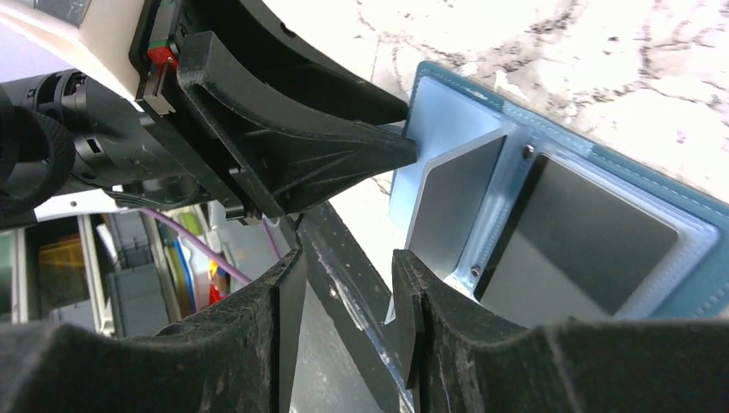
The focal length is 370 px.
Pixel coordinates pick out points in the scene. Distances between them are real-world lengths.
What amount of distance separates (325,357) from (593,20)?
0.42m

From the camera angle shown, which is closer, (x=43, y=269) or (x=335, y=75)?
(x=335, y=75)

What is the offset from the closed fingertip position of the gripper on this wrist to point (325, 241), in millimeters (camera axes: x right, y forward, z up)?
(-34, 217, -13)

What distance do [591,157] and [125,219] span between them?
2.69m

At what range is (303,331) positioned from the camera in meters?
0.49

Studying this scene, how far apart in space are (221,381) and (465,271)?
0.15 m

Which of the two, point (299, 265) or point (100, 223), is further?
point (100, 223)

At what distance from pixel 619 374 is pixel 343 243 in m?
0.31

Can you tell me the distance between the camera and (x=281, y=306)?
0.10m

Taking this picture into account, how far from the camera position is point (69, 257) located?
214.7cm

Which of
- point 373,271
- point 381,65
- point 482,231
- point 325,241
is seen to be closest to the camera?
point 482,231

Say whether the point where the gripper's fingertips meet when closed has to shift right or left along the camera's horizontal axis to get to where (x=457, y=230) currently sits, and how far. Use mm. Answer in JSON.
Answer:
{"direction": "right", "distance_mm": 50}

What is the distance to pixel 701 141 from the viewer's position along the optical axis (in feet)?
0.37

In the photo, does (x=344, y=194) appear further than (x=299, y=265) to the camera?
Yes

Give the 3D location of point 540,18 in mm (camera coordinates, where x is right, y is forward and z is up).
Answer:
(67, 144, 74)

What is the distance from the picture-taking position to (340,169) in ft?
0.64

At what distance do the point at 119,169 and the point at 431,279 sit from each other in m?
0.15

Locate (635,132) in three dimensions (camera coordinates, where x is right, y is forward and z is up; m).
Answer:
(0.092, 0.126, 0.026)

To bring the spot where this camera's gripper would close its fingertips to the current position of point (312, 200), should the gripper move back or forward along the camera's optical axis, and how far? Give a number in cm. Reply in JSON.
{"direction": "forward", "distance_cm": 5.1}

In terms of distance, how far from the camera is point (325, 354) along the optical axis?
439 millimetres

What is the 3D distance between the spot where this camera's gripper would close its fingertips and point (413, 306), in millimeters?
57

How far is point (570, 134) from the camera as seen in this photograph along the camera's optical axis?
0.457 feet

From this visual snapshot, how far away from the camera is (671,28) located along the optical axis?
0.367 feet

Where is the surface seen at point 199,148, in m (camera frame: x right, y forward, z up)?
(-0.067, 0.147, 0.024)

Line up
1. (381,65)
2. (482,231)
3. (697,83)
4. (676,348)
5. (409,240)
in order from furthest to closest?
1. (381,65)
2. (482,231)
3. (409,240)
4. (697,83)
5. (676,348)

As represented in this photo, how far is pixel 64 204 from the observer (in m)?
0.33

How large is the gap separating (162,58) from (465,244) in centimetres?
15.4
